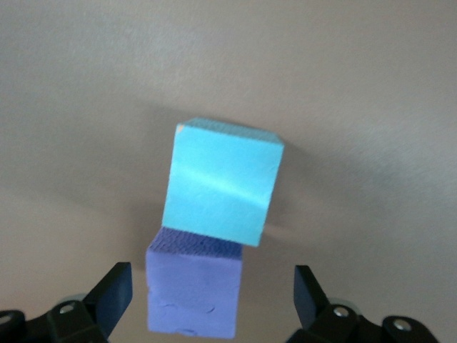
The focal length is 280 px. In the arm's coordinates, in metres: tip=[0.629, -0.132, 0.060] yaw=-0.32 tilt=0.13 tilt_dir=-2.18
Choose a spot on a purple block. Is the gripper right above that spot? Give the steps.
Purple block: pixel (193, 293)
Where the gripper would land: (214, 273)
Error right in the image ≈ -0.014 m
Error up in the image ≈ -0.015 m
Image right, in the arm's axes = (cos(yaw), sin(yaw)) = (cos(-0.32), sin(-0.32)) = (0.949, -0.315)
Image up, in the arm's axes = (-sin(yaw), cos(yaw)) = (0.315, 0.949)
Move = error right * image right + error up * image up = -0.014 * (0.949, -0.315) + (-0.015) * (0.315, 0.949) = (-0.018, -0.010) m
Goal = tip + move = (0.629, -0.132) + (-0.018, -0.010) = (0.611, -0.142) m
Distance to move = sqrt((-0.018)^2 + (-0.010)^2) = 0.021 m
Lined up (within 0.02 m)? 0.021 >= 0.02, so no
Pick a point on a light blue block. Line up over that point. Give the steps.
Light blue block: pixel (222, 182)
Where the gripper would land: (214, 273)
Error right in the image ≈ 0.007 m
Error up in the image ≈ 0.058 m
Image right, in the arm's axes = (cos(yaw), sin(yaw)) = (cos(-0.32), sin(-0.32)) = (0.949, -0.315)
Image up, in the arm's axes = (-sin(yaw), cos(yaw)) = (0.315, 0.949)
Move = error right * image right + error up * image up = 0.007 * (0.949, -0.315) + 0.058 * (0.315, 0.949) = (0.025, 0.053) m
Goal = tip + move = (0.629, -0.132) + (0.025, 0.053) = (0.654, -0.079) m
Distance to move = sqrt(0.025^2 + 0.053^2) = 0.059 m
Lined up to begin with (within 0.02 m)? 0.059 >= 0.02, so no
